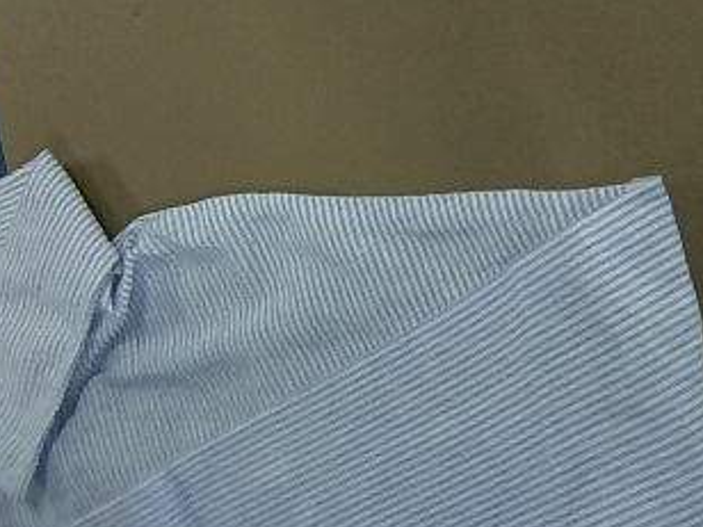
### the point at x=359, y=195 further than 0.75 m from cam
no

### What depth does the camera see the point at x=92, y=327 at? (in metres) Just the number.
0.371

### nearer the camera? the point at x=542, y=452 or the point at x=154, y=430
point at x=542, y=452

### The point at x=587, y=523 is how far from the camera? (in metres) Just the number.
0.295

